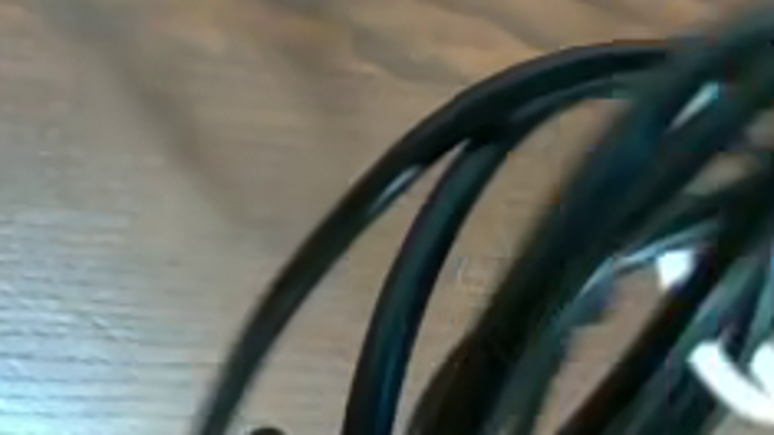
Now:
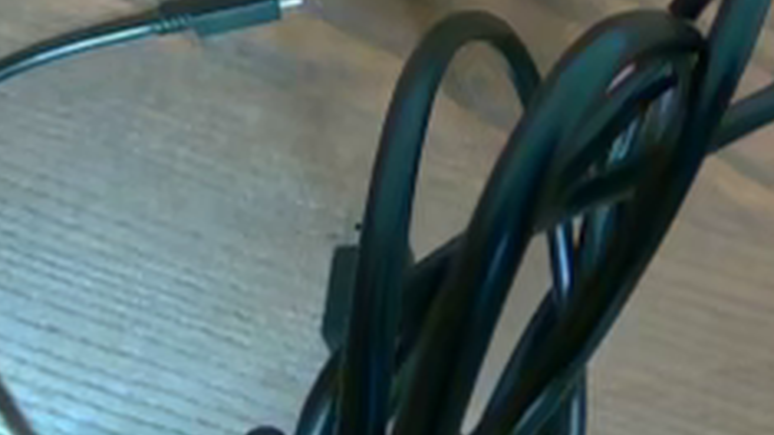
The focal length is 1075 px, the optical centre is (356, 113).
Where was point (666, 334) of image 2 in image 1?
[237, 181]
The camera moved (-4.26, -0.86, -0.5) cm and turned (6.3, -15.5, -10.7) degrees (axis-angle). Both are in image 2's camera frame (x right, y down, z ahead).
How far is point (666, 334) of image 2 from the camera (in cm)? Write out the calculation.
In image 1: (237, 181)
Lens distortion: small
Without the rotation = (237, 181) rotated by (-6.3, 15.5, 10.7) degrees = (507, 305)
Disparity in x = 507 − 666 = -159 px
Pixels from centre = 507 − 356 = 151 px
Depth = (focal length × move right − pixels from centre × move ahead) / disparity = (1075 × (-4.26) − 151 × (-0.5)) / (-159) = (-4579.5 − (-75.5)) / (-159) = -4504 / (-159) = 28.3 cm
